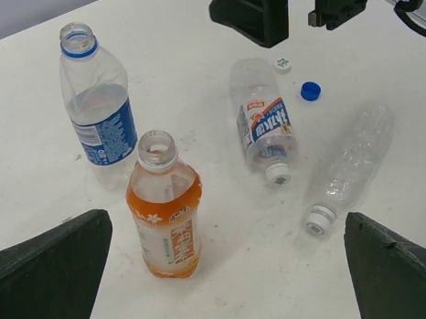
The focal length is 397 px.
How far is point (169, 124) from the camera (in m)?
0.58
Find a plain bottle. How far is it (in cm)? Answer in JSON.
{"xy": [353, 156], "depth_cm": 54.8}
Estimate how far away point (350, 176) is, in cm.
53.1
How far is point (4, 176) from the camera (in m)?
0.51
